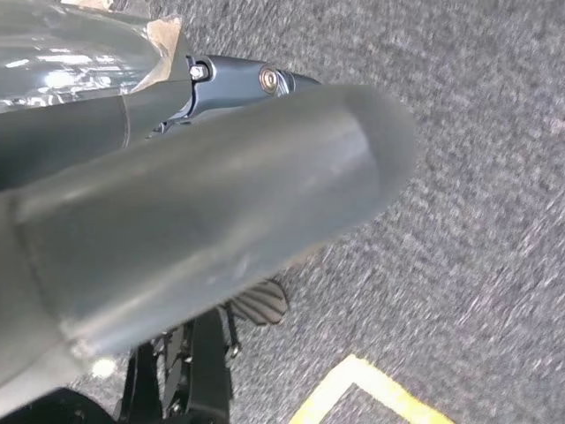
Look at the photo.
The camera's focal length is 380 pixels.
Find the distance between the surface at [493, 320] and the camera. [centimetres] Somewhere near 61.7 cm.
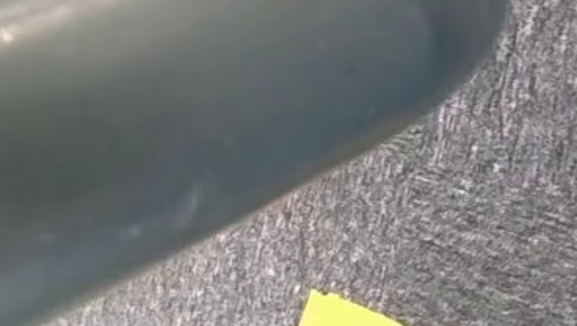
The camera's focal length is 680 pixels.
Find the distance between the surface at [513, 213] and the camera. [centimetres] Somewhere near 57.2 cm.
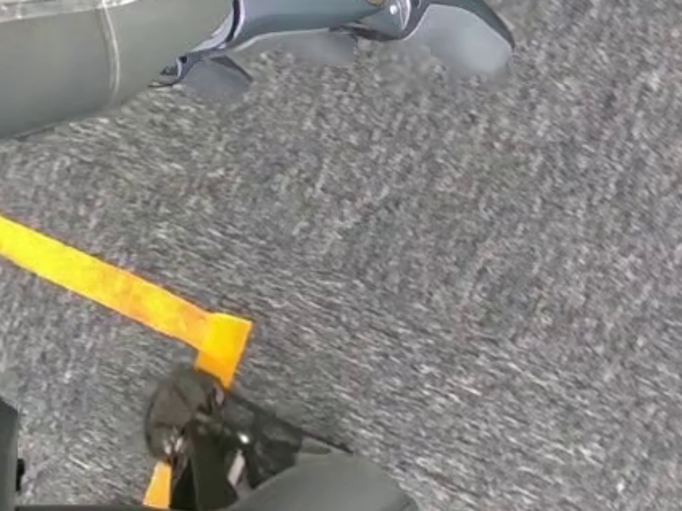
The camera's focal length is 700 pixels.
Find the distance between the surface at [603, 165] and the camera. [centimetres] Somewhere near 59.8 cm.
